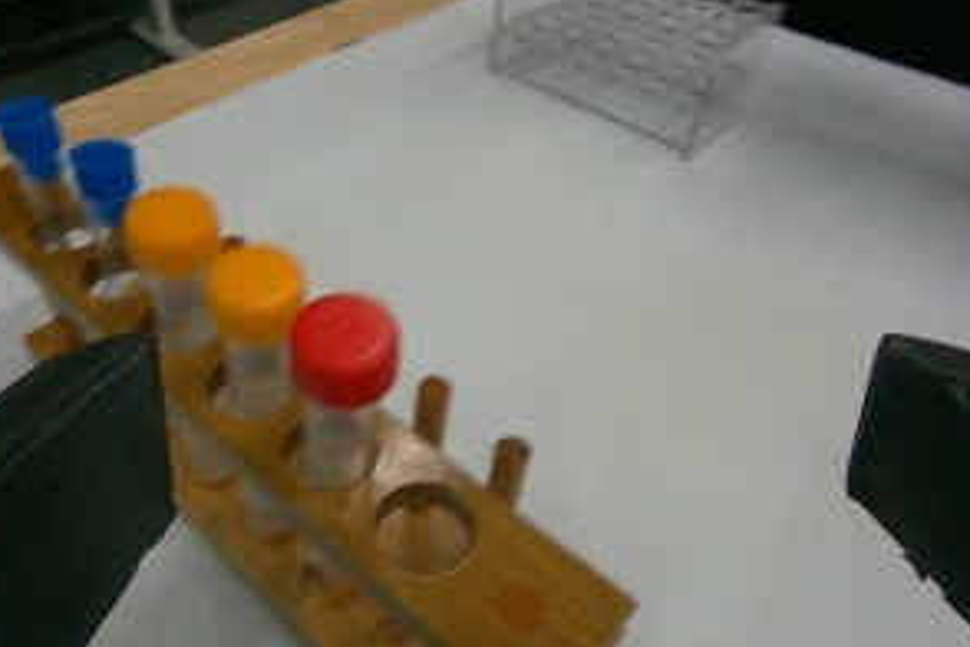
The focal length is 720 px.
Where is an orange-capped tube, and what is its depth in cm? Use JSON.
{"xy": [173, 216], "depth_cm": 16.5}
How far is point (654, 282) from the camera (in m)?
0.353
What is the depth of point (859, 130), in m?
0.475
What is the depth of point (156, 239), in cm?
16.2
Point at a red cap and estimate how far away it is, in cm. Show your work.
Location: (341, 328)
Endpoints: (344, 295), (344, 407)
Span in the image = 407 − 295 = 112 px
Actual span ≈ 2.2 cm
Depth = focal length × actual span ÷ span in the image = 720 × 2.2 ÷ 112 = 14.1 cm
